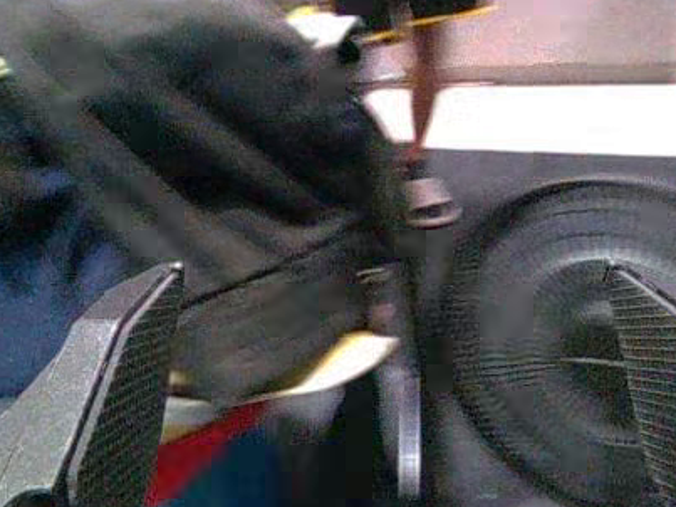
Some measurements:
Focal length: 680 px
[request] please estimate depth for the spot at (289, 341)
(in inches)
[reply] approximately 12.5 in
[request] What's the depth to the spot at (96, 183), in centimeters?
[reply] approximately 28.8 cm
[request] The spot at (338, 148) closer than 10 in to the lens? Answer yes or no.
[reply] no
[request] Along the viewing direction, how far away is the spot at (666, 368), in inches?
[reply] approximately 3.8 in
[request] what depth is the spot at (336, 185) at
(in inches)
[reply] approximately 14.7 in
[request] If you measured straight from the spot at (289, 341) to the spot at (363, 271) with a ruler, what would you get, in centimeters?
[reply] approximately 8.5 cm
